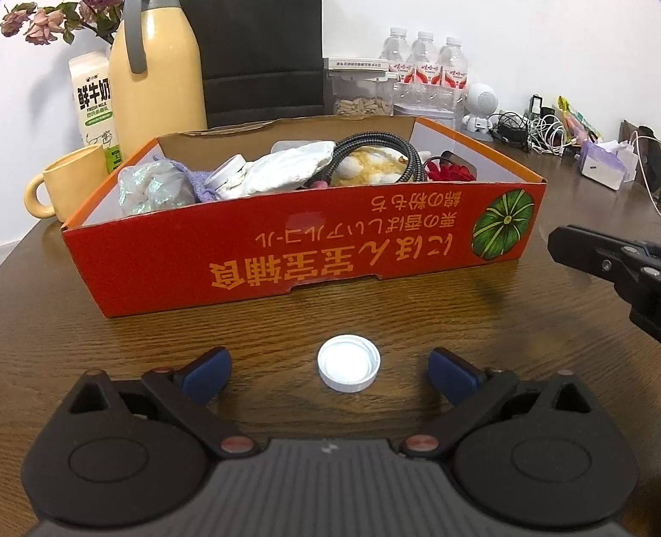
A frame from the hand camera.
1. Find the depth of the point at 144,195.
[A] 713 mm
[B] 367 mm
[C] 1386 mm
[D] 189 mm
D
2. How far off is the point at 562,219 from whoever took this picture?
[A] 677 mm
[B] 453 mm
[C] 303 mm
C
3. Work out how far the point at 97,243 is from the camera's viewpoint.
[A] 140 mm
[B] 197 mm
A
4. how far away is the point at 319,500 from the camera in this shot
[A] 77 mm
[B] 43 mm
B
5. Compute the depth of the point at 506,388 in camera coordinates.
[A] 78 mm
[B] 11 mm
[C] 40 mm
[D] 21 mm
A
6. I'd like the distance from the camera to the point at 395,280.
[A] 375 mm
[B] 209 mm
B
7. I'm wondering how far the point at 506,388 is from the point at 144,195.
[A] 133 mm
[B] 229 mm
B
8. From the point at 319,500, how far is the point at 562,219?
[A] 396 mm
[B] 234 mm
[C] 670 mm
A
